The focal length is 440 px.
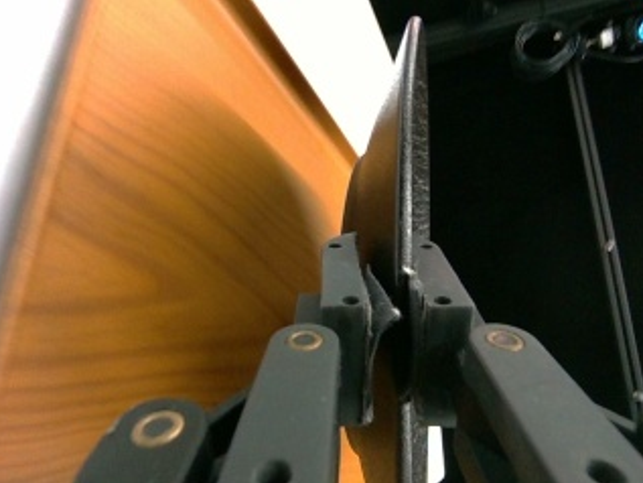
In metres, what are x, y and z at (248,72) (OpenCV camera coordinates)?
(-0.035, -0.081, 0.211)

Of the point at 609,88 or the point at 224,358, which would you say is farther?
the point at 609,88

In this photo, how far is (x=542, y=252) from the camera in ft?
3.565

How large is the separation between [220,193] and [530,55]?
123.4 cm

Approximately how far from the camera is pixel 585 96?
3.621ft

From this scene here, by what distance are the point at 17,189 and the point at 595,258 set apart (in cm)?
120.7

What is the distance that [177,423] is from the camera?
0.055 meters

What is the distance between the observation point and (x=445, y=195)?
1193 millimetres

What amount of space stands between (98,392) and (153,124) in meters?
0.086

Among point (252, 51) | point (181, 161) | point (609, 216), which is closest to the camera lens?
point (181, 161)

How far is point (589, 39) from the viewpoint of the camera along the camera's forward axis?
3.548 ft

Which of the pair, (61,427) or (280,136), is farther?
(280,136)

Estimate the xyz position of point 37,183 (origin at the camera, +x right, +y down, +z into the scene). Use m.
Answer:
(-0.069, -0.014, 0.110)

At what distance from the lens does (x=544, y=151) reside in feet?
3.688

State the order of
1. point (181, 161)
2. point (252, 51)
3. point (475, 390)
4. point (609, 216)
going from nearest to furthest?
point (475, 390), point (181, 161), point (252, 51), point (609, 216)

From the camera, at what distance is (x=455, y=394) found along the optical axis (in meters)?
0.077

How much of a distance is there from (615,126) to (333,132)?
3.625 feet

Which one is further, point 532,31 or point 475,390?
point 532,31

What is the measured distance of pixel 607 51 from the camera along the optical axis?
1.074 m

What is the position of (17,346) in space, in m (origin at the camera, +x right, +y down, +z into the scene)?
(-0.069, 0.024, 0.102)

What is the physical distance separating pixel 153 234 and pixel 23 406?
60 mm

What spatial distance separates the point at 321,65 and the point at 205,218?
7.81 inches

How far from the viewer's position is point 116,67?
5.46 inches
